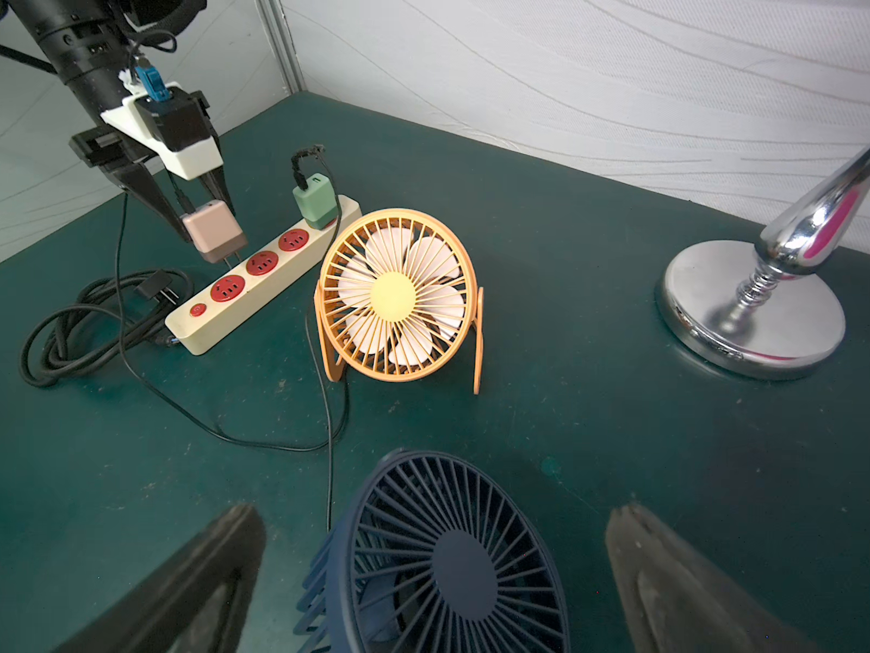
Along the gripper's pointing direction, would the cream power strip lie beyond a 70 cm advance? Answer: no
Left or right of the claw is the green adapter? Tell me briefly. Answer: Easy: left.
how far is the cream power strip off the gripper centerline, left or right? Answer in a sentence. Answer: My estimate is 21.4 cm left.
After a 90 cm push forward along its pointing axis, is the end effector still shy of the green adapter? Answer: no
